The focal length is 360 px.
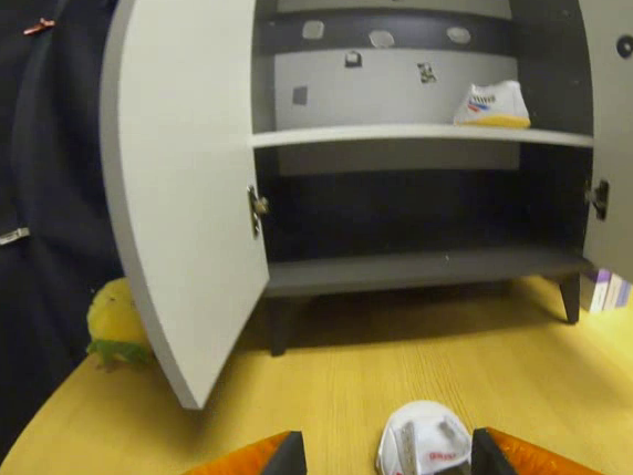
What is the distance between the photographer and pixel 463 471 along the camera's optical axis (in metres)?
0.221

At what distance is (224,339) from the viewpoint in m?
0.286

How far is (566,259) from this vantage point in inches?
16.06

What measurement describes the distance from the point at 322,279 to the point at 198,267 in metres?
0.216

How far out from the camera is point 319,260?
1.667 feet

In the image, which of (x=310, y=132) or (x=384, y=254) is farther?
(x=384, y=254)

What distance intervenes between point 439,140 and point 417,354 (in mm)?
456

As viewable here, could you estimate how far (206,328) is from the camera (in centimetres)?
25.5

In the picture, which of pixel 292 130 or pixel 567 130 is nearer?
pixel 567 130

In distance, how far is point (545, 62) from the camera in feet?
1.504

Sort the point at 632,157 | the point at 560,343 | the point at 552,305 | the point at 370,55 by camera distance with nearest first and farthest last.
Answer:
the point at 632,157
the point at 560,343
the point at 552,305
the point at 370,55

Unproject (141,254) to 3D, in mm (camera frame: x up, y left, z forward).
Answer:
(-8, 98, 179)

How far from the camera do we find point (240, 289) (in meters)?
0.344

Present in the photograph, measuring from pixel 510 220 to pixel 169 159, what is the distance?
2.021 ft

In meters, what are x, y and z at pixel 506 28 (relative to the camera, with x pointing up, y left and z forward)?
(0.523, -0.361, 0.547)

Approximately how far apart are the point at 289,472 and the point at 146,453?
1.039ft

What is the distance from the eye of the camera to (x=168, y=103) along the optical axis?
20.7 centimetres

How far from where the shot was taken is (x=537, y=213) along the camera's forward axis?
55.3 cm

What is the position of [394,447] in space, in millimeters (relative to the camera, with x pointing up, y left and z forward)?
(-214, -62, 260)

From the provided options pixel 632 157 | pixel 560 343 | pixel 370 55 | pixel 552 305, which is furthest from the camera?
pixel 370 55

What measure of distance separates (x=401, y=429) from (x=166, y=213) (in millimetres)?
285

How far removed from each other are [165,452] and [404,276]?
38.5 centimetres
